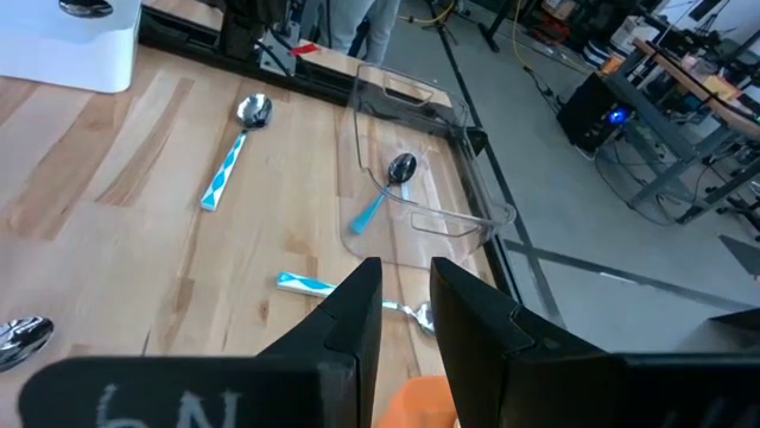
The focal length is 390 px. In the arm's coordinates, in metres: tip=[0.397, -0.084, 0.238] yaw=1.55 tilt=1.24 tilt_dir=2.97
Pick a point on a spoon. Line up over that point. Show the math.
Spoon: pixel (401, 167)
Spot straight below the gripper: below the image
Error right in the image ≈ 0.104 m
Error up in the image ≈ 0.365 m
Image right, in the arm's axes = (cos(yaw), sin(yaw)) = (cos(1.55), sin(1.55)) = (0.021, 1.000)
Image up, in the arm's axes = (-sin(yaw), cos(yaw)) = (-1.000, 0.021)
Move = error right × image right + error up × image up = 0.104 × (0.021, 1.000) + 0.365 × (-1.000, 0.021) = (-0.363, 0.112) m
New position = tip + move = (0.397, -0.084) + (-0.363, 0.112) = (0.034, 0.028) m
Distance to move = √((-0.363)² + 0.112²) = 0.380 m
Lined up already (within 0.02 m)? 0.380 ≥ 0.02, so no
